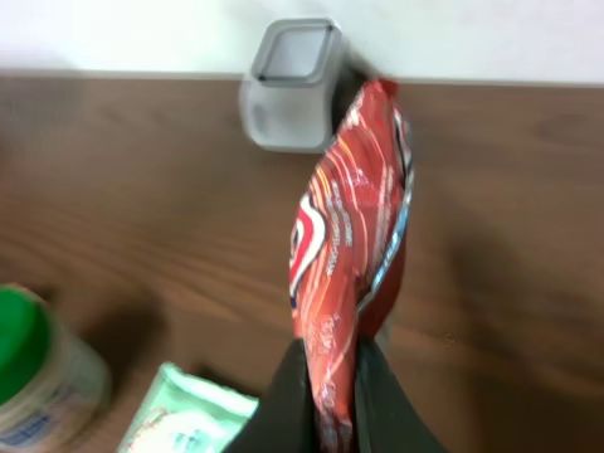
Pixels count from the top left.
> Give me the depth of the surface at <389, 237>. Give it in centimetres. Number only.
9.4
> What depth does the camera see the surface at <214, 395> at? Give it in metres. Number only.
0.241
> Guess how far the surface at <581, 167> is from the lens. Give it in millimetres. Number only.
327
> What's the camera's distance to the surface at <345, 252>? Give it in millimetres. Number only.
89
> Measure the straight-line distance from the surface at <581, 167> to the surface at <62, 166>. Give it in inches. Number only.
21.1
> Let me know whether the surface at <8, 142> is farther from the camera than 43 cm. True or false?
True
